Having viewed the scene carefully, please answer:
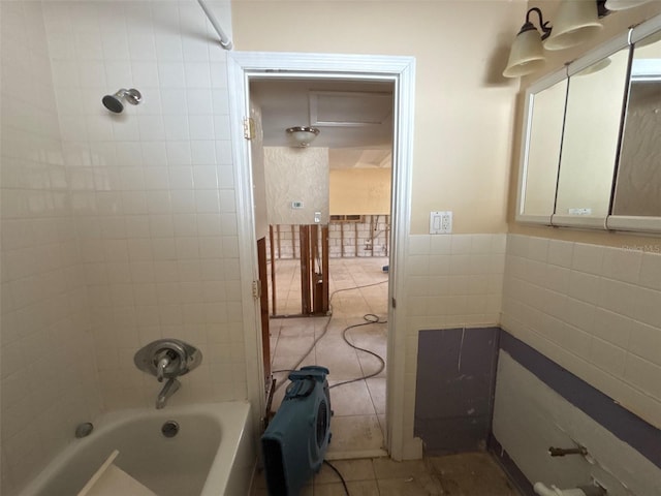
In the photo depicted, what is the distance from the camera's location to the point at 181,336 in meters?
1.31

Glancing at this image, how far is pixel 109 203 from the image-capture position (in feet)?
3.88

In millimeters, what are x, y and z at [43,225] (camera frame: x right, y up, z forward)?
(-1176, 91, 1040)

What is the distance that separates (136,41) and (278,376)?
94.2 inches

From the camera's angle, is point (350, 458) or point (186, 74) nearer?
point (186, 74)

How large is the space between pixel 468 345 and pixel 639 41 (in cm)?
136

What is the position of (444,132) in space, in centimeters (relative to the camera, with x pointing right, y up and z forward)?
(56, 57, 125)

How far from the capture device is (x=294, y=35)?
1145 millimetres

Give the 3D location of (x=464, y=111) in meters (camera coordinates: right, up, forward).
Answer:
(0.66, 0.67, 1.24)

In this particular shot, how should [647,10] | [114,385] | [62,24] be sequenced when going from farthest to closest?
[114,385]
[62,24]
[647,10]

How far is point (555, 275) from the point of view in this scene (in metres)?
1.10

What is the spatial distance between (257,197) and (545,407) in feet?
6.02

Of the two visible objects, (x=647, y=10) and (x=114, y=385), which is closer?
(x=647, y=10)

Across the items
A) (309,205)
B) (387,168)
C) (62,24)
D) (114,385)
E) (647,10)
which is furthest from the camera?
(387,168)

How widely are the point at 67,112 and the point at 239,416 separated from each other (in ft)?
5.31

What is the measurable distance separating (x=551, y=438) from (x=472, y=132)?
4.77 feet

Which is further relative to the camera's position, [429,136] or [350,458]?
[350,458]

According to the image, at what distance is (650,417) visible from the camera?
79cm

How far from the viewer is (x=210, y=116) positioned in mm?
1167

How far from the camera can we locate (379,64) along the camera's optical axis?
118 cm

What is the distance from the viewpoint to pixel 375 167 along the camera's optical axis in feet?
20.0

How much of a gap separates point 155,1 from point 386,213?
6.35 meters

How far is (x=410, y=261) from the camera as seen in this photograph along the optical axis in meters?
1.33
